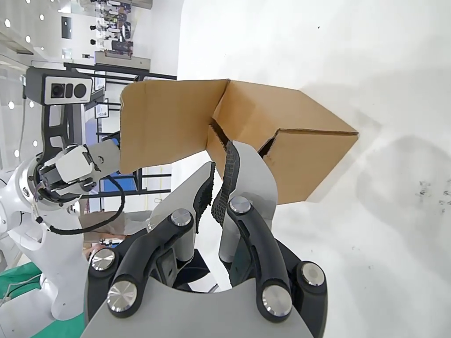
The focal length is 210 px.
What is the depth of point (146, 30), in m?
4.095
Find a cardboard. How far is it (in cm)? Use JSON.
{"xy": [167, 121], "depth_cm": 18.9}
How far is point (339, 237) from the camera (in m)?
0.178
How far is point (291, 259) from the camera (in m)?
0.076
